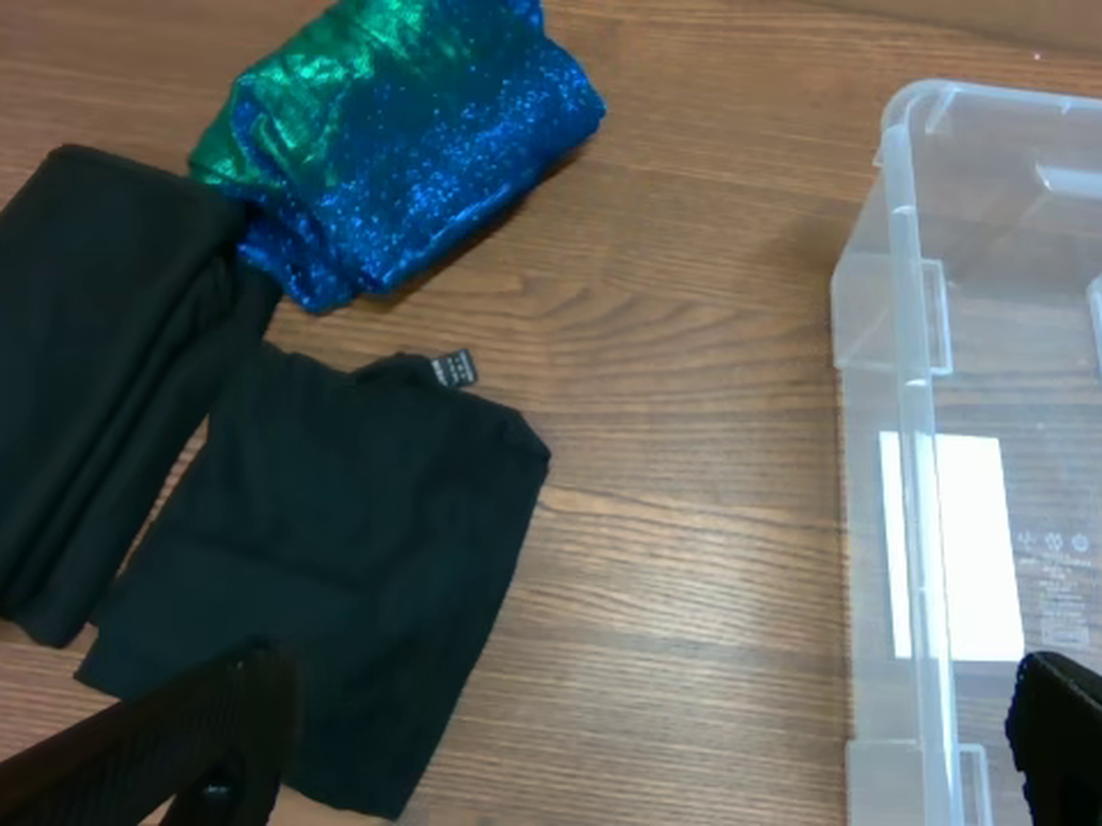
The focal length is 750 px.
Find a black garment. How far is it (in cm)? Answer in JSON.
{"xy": [331, 547], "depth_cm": 36.5}
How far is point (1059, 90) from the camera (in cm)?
53.3
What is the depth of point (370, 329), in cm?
41.9
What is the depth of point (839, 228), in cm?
47.5
